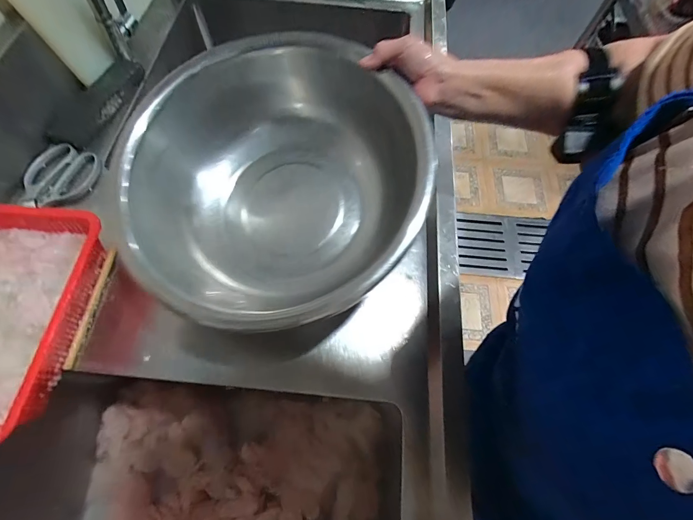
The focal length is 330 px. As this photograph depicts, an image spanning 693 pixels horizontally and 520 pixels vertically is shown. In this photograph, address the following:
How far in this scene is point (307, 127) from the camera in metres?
0.482

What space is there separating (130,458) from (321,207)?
55.1 centimetres

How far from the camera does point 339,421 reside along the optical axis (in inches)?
23.26

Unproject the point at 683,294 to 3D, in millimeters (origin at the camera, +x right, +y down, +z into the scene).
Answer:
(152, 15, 147)

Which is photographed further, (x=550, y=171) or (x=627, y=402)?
(x=550, y=171)

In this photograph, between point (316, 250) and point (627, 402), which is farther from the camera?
point (316, 250)

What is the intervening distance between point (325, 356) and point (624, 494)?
319mm

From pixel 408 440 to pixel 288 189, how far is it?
38.1 centimetres

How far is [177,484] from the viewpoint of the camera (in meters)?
0.529

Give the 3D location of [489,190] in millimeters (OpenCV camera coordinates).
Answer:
(686, -334, 1560)

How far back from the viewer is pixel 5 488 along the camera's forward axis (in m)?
0.520

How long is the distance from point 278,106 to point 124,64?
1.210ft

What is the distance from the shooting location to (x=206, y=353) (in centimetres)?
41.3

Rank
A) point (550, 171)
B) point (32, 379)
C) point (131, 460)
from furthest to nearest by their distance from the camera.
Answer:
1. point (550, 171)
2. point (131, 460)
3. point (32, 379)

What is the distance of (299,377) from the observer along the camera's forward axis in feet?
1.343

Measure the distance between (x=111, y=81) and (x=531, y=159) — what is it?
1.667 meters

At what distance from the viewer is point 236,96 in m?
0.449

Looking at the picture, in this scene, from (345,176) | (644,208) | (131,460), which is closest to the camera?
(644,208)

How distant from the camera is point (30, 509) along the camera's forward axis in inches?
21.13

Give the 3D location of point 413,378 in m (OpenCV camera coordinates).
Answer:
(0.085, 0.150, 0.411)

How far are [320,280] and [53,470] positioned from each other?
1.934 ft

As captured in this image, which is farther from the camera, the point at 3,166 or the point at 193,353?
the point at 3,166

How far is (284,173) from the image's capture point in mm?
505
